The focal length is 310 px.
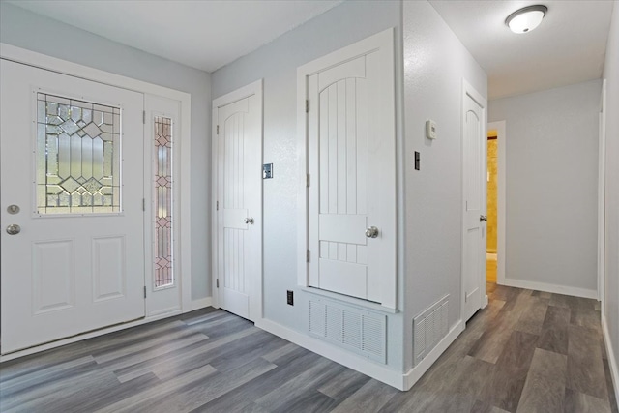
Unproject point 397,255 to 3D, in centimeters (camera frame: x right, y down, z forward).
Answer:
(53, 30, 190)

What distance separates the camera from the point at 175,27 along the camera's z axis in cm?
251

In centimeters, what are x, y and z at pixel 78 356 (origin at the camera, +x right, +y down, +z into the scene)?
(-168, 109, 227)

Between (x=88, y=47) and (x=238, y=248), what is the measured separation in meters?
2.11

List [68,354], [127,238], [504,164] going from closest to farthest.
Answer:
[68,354] < [127,238] < [504,164]

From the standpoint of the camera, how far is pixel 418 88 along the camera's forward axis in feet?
6.67

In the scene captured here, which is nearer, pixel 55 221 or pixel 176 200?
pixel 55 221

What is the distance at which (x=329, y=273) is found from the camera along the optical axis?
2256mm

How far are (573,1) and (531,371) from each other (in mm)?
2527

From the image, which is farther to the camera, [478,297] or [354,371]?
[478,297]

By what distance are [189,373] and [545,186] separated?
442 cm

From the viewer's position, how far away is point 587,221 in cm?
367

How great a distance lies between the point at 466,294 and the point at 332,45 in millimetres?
2410

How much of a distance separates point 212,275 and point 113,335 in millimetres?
1029

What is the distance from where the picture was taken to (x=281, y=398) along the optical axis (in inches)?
70.1

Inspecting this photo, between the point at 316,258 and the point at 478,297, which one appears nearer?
the point at 316,258

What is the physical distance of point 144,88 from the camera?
2.88 metres

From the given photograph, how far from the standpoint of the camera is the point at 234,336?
2.62 meters

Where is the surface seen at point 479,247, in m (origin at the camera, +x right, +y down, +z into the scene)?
(1.75, 0.42, 3.22)

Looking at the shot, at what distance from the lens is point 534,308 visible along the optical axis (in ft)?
10.8

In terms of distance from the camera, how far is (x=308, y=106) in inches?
93.9

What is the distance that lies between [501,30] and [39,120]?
365 centimetres

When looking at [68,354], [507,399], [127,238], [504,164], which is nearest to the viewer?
[507,399]
